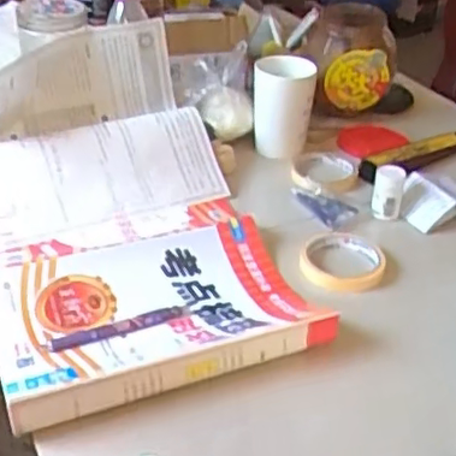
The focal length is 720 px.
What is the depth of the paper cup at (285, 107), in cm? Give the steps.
Edges: (285, 55), (285, 160)
Physical size ≈ 14.2 cm
Size in pixels = 160 − 55 = 105 px
Depth = focal length × physical size / size in pixels = 720 × 14.2 / 105 = 97.4 cm
